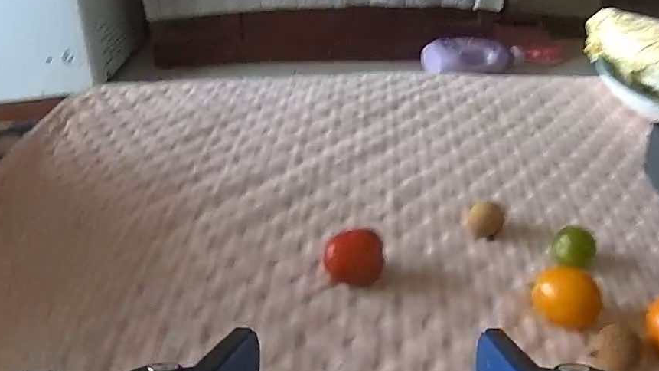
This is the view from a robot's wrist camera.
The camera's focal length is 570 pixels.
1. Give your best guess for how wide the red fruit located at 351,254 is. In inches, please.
Around 1.3 in, I'd say.
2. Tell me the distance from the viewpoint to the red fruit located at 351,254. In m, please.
Depth: 0.313 m.
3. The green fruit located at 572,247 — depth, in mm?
The camera is 323 mm from the green fruit located at 572,247.
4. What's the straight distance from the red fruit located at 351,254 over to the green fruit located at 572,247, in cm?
roughly 13.0 cm
